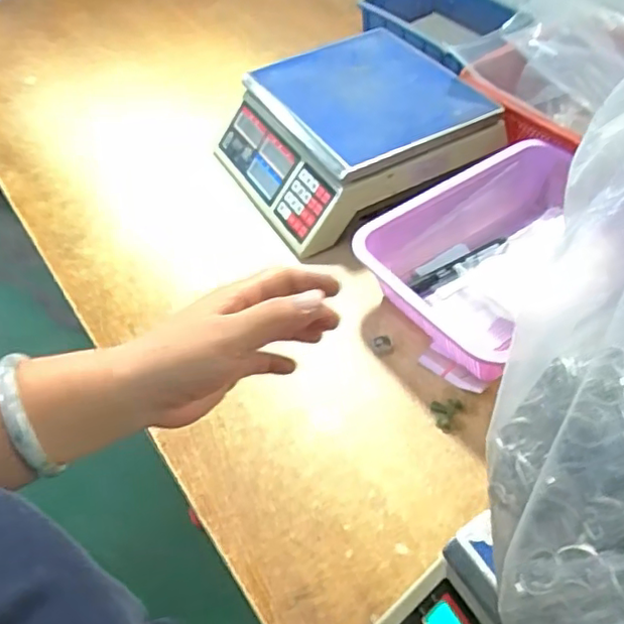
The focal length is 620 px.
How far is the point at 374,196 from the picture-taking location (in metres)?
0.731

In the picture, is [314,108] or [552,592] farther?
[314,108]

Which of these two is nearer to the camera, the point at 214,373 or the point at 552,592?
the point at 552,592

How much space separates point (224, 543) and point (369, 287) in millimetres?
325

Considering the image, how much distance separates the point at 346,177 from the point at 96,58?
2.287ft

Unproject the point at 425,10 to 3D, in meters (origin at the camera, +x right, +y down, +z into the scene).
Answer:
(0.211, -0.558, 1.142)

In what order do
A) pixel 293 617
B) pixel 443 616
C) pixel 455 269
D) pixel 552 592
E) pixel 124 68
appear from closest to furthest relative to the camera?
pixel 552 592 < pixel 443 616 < pixel 293 617 < pixel 455 269 < pixel 124 68

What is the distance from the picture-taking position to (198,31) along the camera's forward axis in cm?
115.8

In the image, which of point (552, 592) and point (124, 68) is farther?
point (124, 68)

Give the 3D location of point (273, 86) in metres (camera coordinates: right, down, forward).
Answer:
(-0.052, -0.308, 0.843)

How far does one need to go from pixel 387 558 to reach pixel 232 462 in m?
0.166

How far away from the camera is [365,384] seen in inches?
24.45

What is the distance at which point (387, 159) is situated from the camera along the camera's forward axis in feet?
2.311

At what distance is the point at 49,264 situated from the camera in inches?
30.67

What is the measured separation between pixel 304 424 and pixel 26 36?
97.6 centimetres

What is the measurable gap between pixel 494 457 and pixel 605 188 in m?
0.145

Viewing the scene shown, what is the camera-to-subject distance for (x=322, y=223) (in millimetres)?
732

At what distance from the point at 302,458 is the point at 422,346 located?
0.180 metres

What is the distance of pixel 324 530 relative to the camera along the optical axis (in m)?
0.518

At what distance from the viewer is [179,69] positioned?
114.8cm

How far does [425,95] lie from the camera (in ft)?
2.549

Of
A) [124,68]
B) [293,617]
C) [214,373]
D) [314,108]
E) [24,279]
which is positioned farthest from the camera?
[24,279]

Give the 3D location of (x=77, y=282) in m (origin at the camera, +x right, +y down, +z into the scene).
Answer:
(-0.285, -0.035, 0.749)
